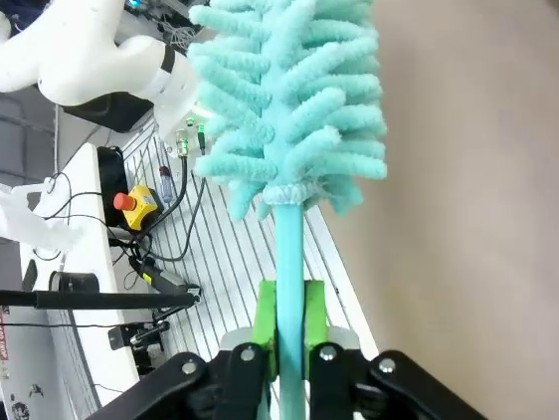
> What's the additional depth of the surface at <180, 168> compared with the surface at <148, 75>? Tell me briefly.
22.2cm more distance.
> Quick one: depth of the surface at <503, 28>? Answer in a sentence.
It's about 34.2cm away.
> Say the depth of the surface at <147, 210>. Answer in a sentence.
Its depth is about 78.7cm.
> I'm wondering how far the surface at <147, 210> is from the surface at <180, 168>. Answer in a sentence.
That's roughly 12.2cm.
